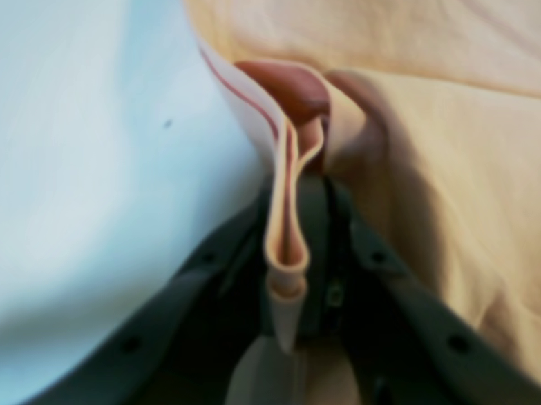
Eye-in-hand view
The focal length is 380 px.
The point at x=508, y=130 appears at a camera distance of 14.6 centimetres.
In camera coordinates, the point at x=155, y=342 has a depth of 6.3 centimetres.
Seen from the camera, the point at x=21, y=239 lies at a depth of 12.7 centimetres.
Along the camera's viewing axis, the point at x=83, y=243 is 12.9 centimetres out.
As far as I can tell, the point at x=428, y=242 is 12.6 centimetres from the camera.
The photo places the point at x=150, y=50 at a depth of 14.0 centimetres.
